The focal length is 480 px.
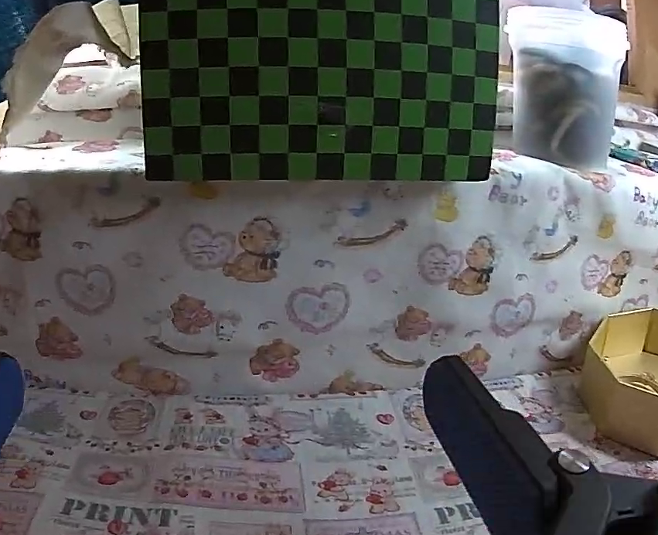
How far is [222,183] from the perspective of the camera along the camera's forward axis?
9.23 inches

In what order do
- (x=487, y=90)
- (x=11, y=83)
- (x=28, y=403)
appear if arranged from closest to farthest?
1. (x=11, y=83)
2. (x=487, y=90)
3. (x=28, y=403)

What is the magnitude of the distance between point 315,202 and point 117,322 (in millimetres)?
133

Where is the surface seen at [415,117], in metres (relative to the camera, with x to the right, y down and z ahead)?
(0.044, -0.070, 0.219)

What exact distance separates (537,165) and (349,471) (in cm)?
20.8

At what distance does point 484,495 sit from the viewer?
0.272 feet

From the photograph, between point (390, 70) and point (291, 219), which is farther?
point (291, 219)

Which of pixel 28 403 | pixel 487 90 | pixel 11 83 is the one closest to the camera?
pixel 11 83

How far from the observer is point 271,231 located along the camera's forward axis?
0.25 m

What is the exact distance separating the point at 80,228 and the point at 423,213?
0.620 ft

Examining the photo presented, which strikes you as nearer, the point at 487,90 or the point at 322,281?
the point at 487,90

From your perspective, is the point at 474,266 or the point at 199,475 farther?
the point at 474,266

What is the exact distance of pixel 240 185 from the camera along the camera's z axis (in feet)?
0.78

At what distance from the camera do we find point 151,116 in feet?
0.64

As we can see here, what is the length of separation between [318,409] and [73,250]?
17.1cm

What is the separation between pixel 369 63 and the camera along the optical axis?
0.666ft

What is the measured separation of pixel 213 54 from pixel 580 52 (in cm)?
23.8

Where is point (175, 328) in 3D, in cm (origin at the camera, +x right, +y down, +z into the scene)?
(-8.7, 3.6, 26.1)

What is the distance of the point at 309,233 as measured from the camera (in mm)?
255

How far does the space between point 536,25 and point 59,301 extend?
13.79 inches

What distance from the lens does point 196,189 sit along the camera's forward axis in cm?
23.3

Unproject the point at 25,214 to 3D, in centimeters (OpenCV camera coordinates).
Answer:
(-16.5, -2.7, 22.1)

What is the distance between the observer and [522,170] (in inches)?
10.70
